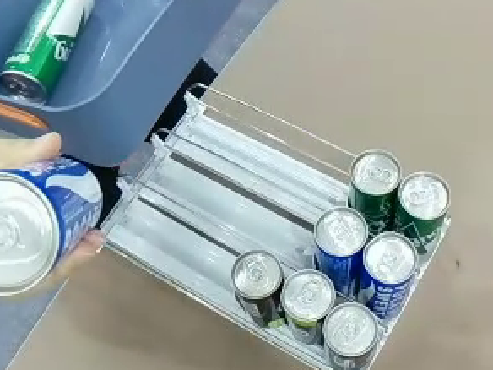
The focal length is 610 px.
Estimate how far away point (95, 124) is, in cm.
49.7
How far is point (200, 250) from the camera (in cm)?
73.5
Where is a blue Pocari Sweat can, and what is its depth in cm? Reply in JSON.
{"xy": [341, 225], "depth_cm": 57.7}
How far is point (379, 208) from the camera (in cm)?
60.9
